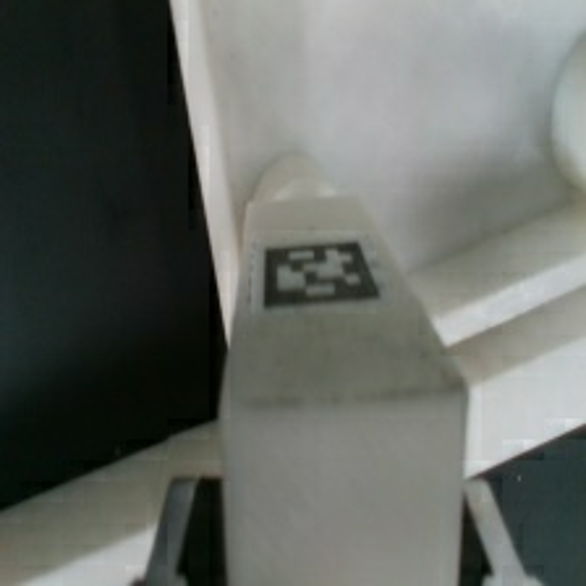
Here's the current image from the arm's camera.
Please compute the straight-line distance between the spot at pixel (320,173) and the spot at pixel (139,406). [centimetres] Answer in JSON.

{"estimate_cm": 8.1}

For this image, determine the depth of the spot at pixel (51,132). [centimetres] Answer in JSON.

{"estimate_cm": 13.0}

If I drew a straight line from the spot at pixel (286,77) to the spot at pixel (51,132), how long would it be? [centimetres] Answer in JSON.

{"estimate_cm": 7.5}

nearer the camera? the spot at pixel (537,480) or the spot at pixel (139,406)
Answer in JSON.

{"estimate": "spot at pixel (139,406)"}

